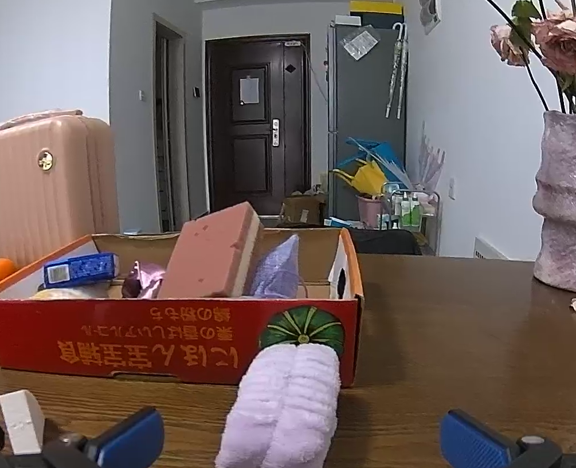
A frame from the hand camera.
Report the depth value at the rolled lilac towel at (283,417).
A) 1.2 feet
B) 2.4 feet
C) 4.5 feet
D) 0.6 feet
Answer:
D
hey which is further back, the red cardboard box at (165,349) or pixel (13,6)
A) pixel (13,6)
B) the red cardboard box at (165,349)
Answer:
A
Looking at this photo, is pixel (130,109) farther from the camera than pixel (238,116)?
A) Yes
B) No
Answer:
B
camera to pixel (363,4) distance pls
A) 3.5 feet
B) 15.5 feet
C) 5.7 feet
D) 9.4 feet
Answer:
D
